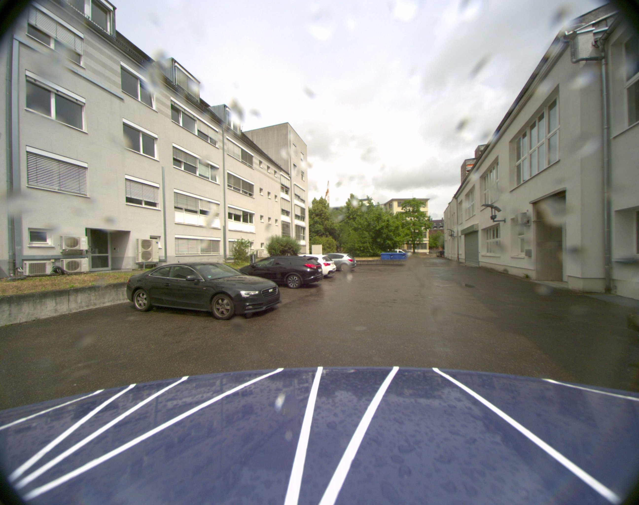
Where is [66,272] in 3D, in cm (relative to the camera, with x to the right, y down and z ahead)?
(-1087, 75, 958)

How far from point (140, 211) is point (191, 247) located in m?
4.02

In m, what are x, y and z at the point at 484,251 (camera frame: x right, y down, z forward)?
(13.37, -0.28, 18.37)

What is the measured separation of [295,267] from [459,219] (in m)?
27.1

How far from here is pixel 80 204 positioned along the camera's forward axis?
10423mm

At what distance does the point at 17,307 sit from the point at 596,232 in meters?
15.8

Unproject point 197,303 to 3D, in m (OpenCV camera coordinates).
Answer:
(-3.00, 1.18, 5.47)

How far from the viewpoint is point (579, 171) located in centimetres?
710

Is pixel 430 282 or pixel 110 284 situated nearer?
pixel 110 284

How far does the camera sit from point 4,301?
17.5 ft

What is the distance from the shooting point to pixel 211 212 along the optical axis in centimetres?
1802

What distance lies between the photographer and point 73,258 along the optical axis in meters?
10.1

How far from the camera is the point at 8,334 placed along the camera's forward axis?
4972mm

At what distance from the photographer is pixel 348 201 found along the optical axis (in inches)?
1926

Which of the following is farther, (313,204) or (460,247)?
(313,204)

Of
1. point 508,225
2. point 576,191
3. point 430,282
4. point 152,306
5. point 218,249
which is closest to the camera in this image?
point 152,306

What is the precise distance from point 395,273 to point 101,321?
14.8m

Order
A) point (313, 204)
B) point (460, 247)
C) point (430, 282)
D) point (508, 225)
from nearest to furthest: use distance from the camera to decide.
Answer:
point (430, 282)
point (508, 225)
point (460, 247)
point (313, 204)

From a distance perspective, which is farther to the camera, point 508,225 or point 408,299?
point 508,225

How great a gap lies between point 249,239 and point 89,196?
12751 millimetres

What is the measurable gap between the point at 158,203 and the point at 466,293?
17.0m

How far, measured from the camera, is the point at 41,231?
30.4 ft

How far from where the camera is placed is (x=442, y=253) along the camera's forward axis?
4721 cm
